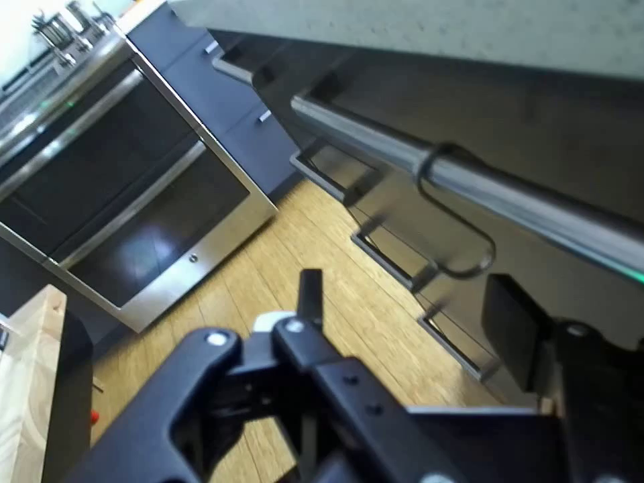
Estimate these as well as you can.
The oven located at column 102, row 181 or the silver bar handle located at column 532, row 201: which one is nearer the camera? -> silver bar handle
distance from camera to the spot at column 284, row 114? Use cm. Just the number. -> 58.9
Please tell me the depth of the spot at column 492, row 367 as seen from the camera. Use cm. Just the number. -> 67.0
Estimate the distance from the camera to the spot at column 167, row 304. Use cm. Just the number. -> 185.4
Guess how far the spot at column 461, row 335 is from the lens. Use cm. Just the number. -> 69.5
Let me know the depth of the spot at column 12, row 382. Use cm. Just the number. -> 51.9
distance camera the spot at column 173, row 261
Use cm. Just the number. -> 181.7
